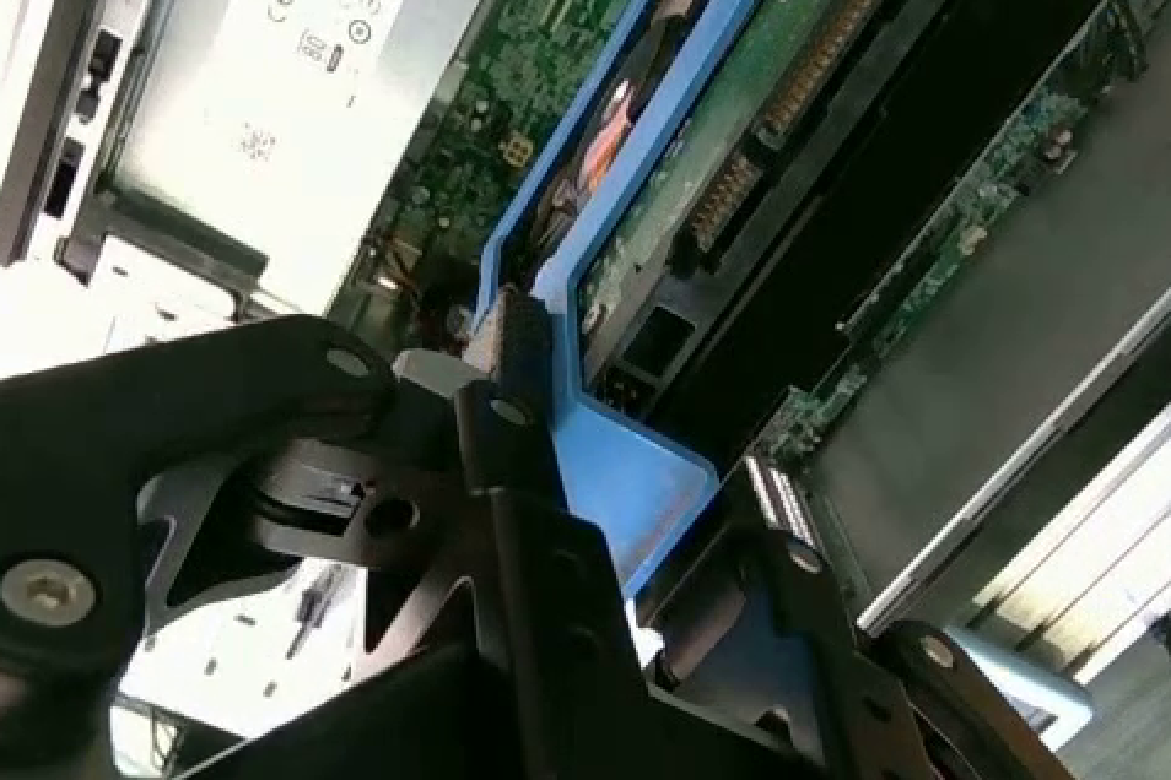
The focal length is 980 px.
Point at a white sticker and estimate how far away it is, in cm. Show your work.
Pixel: (317, 3)
Opposite edges: (229, 9), (373, 65)
Span in the image = sqrt((373 - 229)^2 + (65 - 9)^2) = 155 px
Physical span ≈ 4.3 cm
Distance = focal length * physical span / span in the image = 980 * 4.3 / 155 = 27.2 cm
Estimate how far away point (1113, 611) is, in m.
0.588
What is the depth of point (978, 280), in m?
0.441
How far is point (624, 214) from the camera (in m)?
0.157
